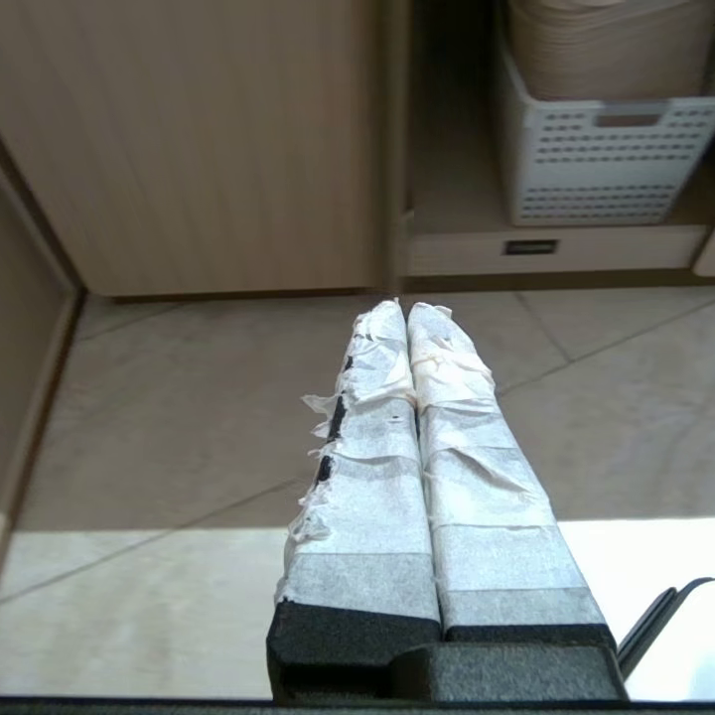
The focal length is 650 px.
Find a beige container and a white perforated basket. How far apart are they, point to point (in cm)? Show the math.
Beige container: at (613, 51), depth ≈ 71.4 cm
White perforated basket: at (600, 157), depth ≈ 80.5 cm
Offset in the image plane ≈ 9.1 cm
Depth offset = 80.5 - 71.4 = 9.1 cm
Total distance = √(offset in the image plane² + depth offset²) = √(9.1² + 9.1²) = 12.9 cm
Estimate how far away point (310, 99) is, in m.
0.662
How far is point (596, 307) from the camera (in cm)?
92.2
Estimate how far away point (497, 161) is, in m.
0.971
